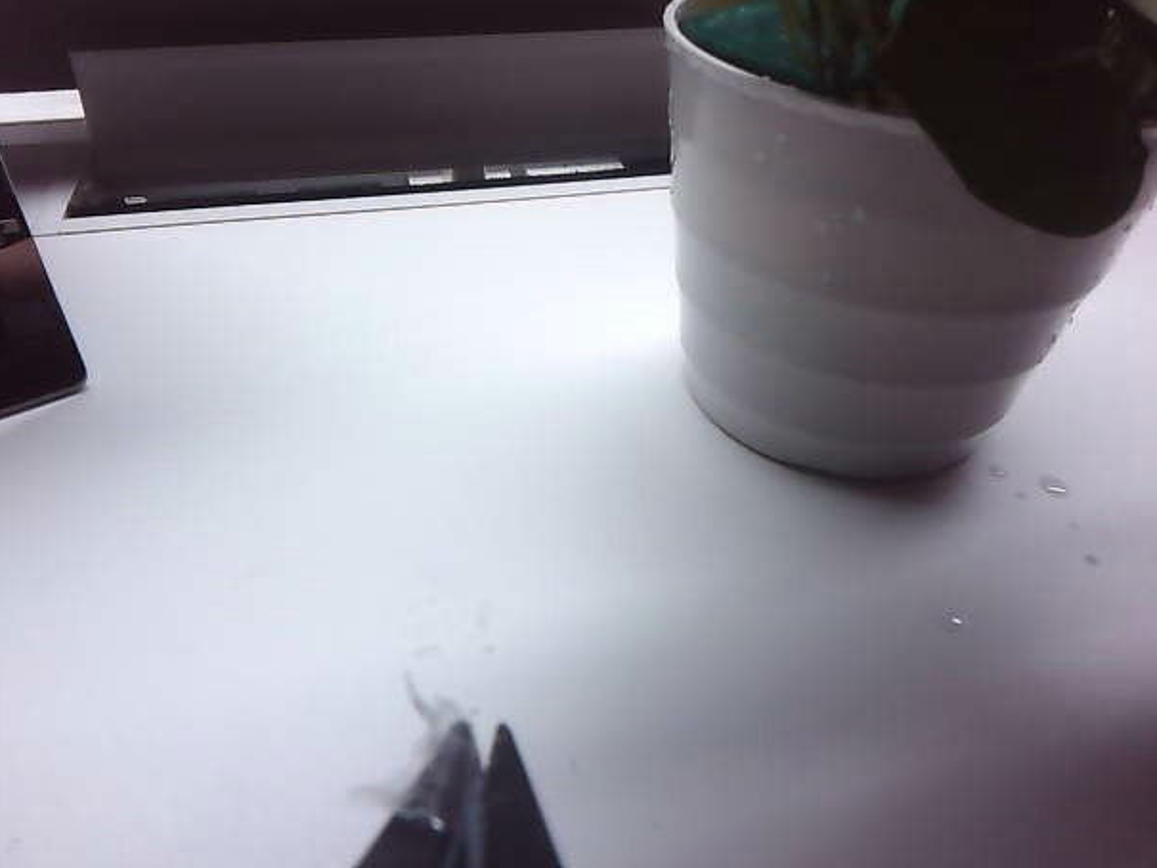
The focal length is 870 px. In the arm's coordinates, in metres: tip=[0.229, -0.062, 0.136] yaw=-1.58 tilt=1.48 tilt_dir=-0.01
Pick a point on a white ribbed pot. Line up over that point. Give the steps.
White ribbed pot: pixel (851, 316)
Going straight down, the gripper lands: below the picture
Offset right in the picture ≈ 0.091 m
Offset up in the picture ≈ 0.168 m
Picture right, in the arm's axes = (cos(yaw), sin(yaw)) = (cos(-1.58), sin(-1.58)) = (-0.009, -1.000)
Picture up, in the arm's axes = (-sin(yaw), cos(yaw)) = (1.000, -0.009)
Move = offset right · picture right + offset up · picture up = 0.091 · (-0.009, -1.000) + 0.168 · (1.000, -0.009) = (0.167, -0.093) m
Goal = tip + move = (0.229, -0.062) + (0.167, -0.093) = (0.396, -0.155) m
Length of the move = √(0.167² + (-0.093)²) = 0.191 m
Lined up to begin with (within 0.02 m)? 0.191 ≥ 0.02, so no
